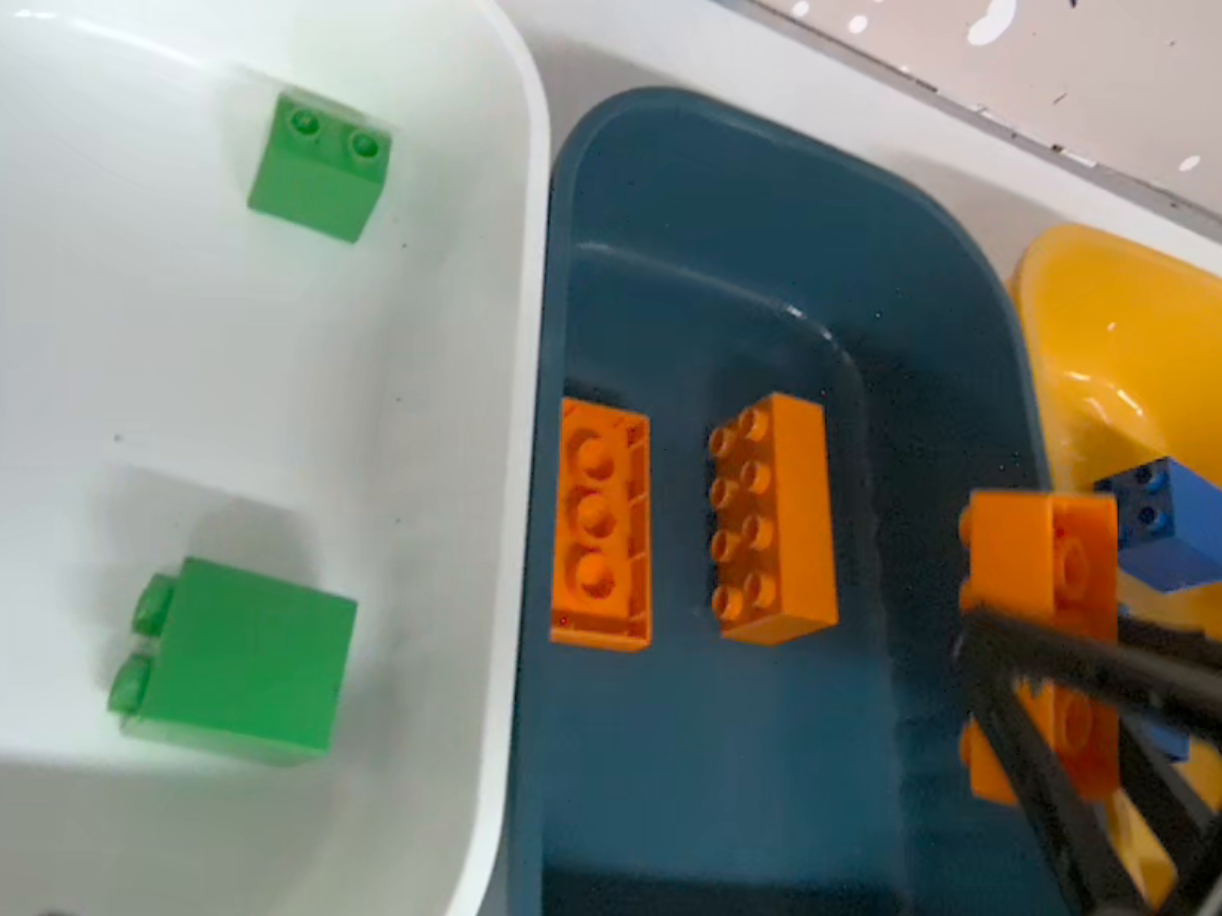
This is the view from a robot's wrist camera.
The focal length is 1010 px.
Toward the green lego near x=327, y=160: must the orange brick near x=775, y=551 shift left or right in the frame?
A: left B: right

A

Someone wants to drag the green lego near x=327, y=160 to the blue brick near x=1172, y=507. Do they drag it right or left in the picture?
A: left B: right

B

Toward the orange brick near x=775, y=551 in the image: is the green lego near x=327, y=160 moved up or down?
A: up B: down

B

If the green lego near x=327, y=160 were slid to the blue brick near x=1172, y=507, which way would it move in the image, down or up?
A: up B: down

B

